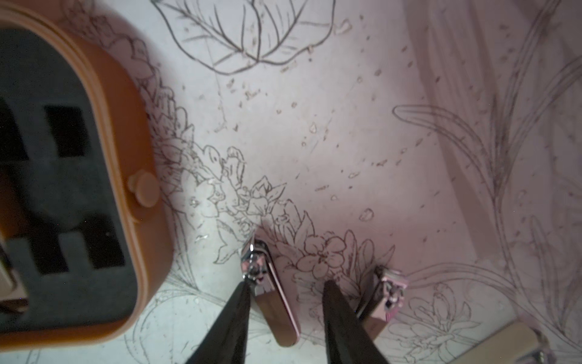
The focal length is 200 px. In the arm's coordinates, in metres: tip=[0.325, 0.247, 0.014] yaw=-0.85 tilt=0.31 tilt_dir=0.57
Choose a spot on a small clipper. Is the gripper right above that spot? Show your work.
Small clipper: pixel (259, 273)
Going straight down, the gripper lands at: (287, 294)
Offset right in the picture ≈ -0.012 m
Offset up in the picture ≈ 0.015 m
Picture right, in the arm's axes = (cos(yaw), sin(yaw)) = (cos(-0.85), sin(-0.85)) = (0.660, -0.751)
Picture up, in the arm's axes = (-sin(yaw), cos(yaw)) = (0.751, 0.660)
Move = offset right × picture right + offset up × picture up = -0.012 × (0.660, -0.751) + 0.015 × (0.751, 0.660) = (0.003, 0.019) m
Goal = tip + move = (0.325, 0.247) + (0.003, 0.019) = (0.328, 0.266) m
Distance to move = √(0.003² + 0.019²) = 0.019 m
Lined up (within 0.02 m)? 0.019 < 0.02, so yes
